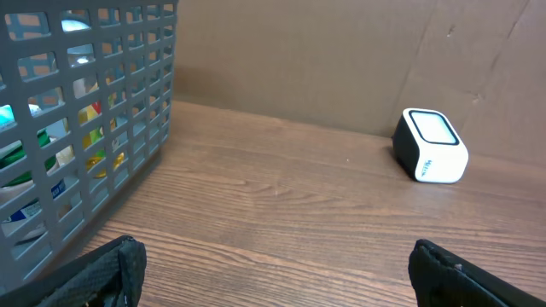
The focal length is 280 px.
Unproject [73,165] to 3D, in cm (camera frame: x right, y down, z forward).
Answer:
(-15.7, 0.9, 21.5)

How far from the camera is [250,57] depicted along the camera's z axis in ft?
1.936

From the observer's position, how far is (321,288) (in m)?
0.273

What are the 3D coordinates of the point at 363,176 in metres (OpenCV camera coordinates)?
(0.150, 0.037, 0.462)

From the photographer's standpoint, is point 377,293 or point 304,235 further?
point 304,235

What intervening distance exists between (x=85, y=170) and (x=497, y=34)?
660mm

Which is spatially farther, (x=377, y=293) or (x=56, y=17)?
(x=377, y=293)

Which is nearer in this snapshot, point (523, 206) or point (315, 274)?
point (315, 274)

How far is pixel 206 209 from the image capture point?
13.73 inches

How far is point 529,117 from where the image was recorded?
1.808 feet

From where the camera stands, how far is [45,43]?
0.550ft

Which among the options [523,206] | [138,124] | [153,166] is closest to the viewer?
[138,124]

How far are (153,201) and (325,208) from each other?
0.739ft

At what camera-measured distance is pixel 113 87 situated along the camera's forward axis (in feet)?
0.785

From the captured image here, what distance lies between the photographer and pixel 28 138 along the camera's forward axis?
0.171 m

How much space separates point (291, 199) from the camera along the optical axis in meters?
0.387

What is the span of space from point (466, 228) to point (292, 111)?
0.392 m

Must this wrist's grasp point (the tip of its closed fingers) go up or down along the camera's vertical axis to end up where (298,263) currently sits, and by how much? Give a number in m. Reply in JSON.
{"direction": "down", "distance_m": 0.083}

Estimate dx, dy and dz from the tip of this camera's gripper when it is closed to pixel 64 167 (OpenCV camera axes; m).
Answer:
(-0.156, -0.024, 0.111)

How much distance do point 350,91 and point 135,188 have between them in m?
0.446

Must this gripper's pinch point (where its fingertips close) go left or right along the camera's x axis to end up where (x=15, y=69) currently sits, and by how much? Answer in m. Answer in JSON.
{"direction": "left", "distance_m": 0.143}

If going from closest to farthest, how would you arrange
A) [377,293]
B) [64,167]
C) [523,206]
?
[64,167] < [377,293] < [523,206]

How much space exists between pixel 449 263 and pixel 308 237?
26.3cm

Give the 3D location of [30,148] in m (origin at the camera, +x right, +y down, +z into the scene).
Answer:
(-0.155, -0.003, 0.174)

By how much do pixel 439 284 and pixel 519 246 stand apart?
0.402 m

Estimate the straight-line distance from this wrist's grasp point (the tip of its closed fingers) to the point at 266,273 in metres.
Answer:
0.205

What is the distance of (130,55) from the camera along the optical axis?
25.6cm
